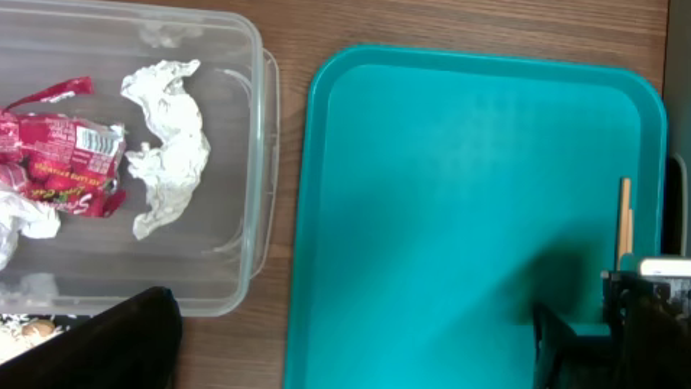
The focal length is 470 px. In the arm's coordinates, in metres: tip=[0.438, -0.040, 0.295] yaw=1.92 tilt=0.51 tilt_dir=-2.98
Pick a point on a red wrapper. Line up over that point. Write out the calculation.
Red wrapper: at (29, 146)
Going straight down, the gripper lands at: (366, 204)
Offset right in the image ≈ -0.251 m
Offset up in the image ≈ 0.042 m
Image right, in the arm's axes = (cos(yaw), sin(yaw)) = (cos(1.92), sin(1.92)) = (-0.342, 0.940)
Image up, in the arm's axes = (-sin(yaw), cos(yaw)) = (-0.940, -0.342)
Move = offset right · image right + offset up · image up = -0.251 · (-0.342, 0.940) + 0.042 · (-0.940, -0.342) = (0.046, -0.250) m
Target = tip + move = (0.438, -0.040) + (0.046, -0.250) = (0.484, -0.290) m
Distance to move = √(0.046² + (-0.250)²) = 0.254 m
Lined up already (within 0.02 m)? 0.254 ≥ 0.02, so no
